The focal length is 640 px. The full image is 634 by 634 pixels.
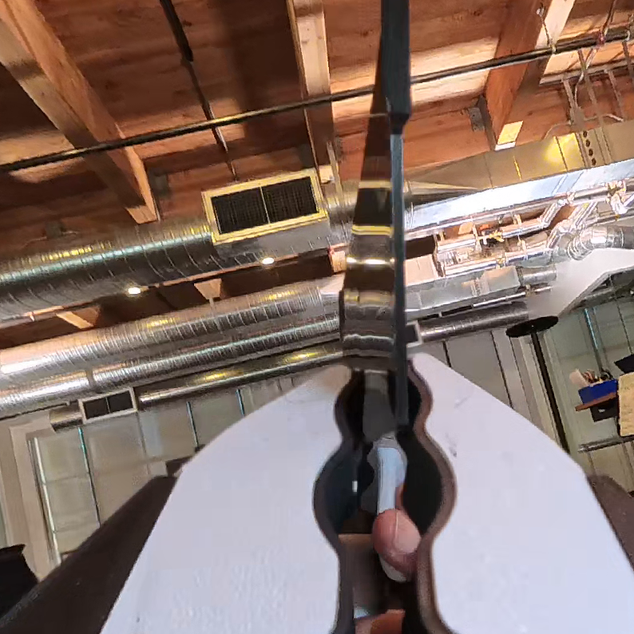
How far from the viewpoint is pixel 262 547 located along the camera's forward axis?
3.16 inches

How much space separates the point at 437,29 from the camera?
3.94 meters

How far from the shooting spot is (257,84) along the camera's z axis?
4.01 m

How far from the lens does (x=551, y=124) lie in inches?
189.06

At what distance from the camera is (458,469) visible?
0.09 m

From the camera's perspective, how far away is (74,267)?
4.10 metres
